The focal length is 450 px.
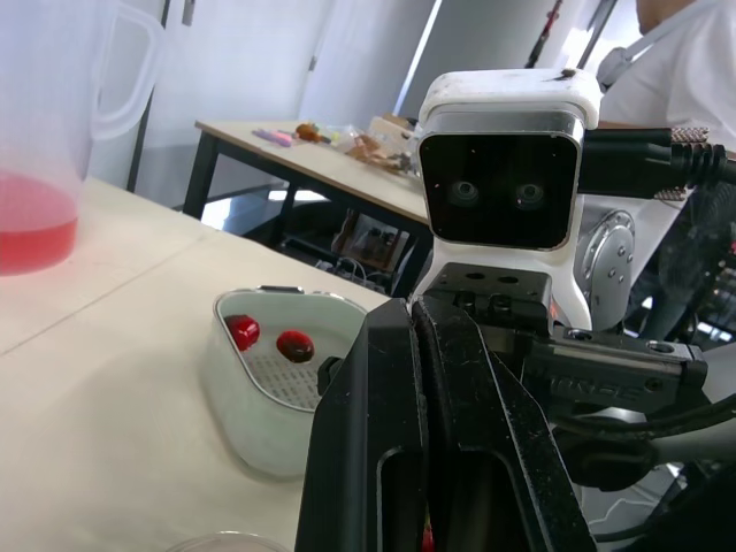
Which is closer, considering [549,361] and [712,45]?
[549,361]

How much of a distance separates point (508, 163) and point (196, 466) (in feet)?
0.945

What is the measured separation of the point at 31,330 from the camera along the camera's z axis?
36.3 centimetres

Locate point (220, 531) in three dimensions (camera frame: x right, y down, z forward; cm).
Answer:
(-8.9, 15.3, 26.9)

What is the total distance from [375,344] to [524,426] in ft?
0.079

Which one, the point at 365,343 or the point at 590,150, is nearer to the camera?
the point at 365,343

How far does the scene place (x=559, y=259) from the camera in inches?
5.78

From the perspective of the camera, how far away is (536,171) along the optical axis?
11.8 cm

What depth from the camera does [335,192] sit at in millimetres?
1185

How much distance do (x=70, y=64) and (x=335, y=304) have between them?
12.17 inches

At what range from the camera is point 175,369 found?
378mm

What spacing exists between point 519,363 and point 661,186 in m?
0.061

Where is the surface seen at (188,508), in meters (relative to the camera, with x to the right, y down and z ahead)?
(-0.111, 0.142, 0.276)

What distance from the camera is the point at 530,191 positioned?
12.3 cm

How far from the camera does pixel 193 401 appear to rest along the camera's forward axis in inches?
13.94

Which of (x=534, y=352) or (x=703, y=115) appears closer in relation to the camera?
(x=534, y=352)

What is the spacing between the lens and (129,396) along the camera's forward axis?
0.338m
